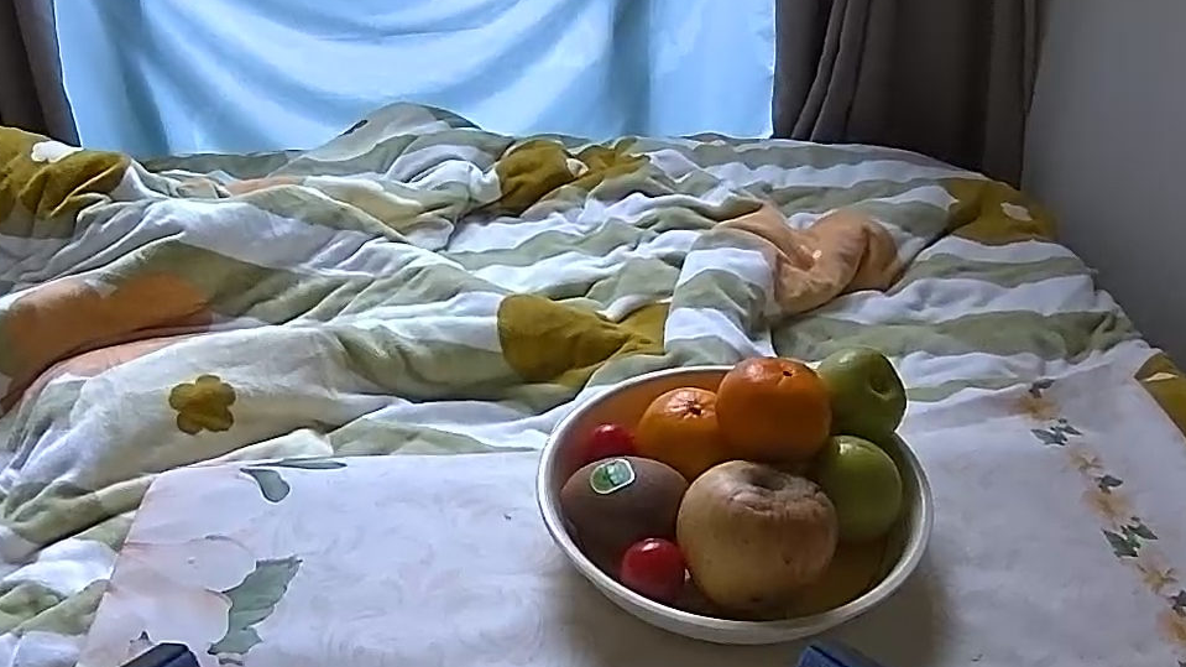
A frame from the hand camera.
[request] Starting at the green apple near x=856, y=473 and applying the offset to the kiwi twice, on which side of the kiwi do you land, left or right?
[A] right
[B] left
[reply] B
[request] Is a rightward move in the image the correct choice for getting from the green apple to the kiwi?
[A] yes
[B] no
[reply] B
